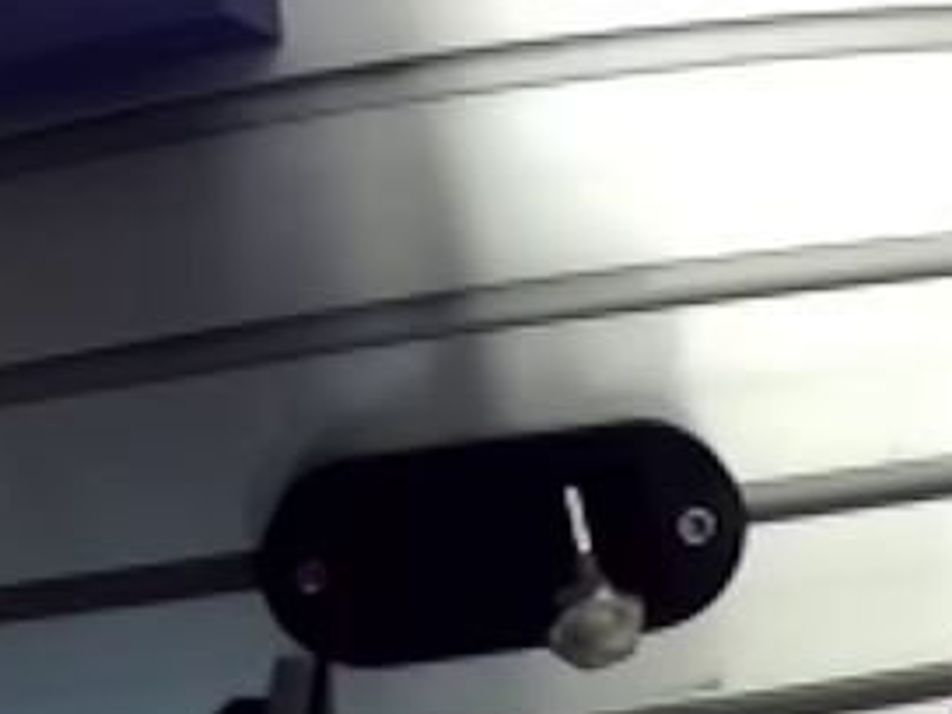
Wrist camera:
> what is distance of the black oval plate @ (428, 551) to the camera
About 28.2 cm
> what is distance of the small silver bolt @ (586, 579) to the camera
About 24.9 cm
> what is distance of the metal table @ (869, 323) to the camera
About 27.7 cm
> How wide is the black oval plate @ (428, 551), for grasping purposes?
About 4.3 cm
